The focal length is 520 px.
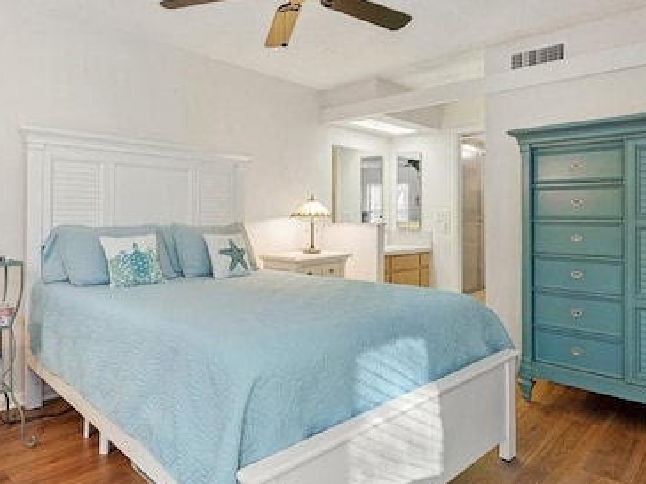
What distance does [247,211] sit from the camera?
4.48 meters

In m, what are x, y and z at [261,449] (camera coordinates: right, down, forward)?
(-0.18, 0.59, 1.52)

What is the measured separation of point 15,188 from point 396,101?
315 cm

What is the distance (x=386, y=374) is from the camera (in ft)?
6.47

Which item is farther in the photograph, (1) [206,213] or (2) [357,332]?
(1) [206,213]

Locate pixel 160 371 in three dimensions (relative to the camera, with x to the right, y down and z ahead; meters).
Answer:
(-0.59, 0.46, 1.84)

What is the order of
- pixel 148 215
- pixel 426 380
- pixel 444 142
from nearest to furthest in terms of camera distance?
pixel 426 380, pixel 148 215, pixel 444 142

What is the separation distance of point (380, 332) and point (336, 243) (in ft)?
10.7

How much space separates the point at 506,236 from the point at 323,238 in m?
1.90

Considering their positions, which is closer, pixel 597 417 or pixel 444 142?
pixel 597 417

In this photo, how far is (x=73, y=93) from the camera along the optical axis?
128 inches

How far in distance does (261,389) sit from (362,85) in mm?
3950

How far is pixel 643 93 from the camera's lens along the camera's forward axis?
3.36 metres

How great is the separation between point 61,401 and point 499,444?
2.56m

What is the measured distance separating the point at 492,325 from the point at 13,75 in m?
3.08

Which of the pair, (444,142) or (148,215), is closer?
(148,215)

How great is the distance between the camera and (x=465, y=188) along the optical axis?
668 cm

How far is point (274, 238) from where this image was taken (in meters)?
4.74

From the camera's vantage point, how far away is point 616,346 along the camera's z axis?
3.07 meters

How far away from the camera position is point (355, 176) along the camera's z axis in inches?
250

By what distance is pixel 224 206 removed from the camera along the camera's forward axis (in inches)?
163

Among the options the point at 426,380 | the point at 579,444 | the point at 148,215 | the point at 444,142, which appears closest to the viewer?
the point at 426,380

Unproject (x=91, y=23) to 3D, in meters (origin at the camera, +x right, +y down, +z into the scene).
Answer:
(-1.56, -1.47, 3.27)
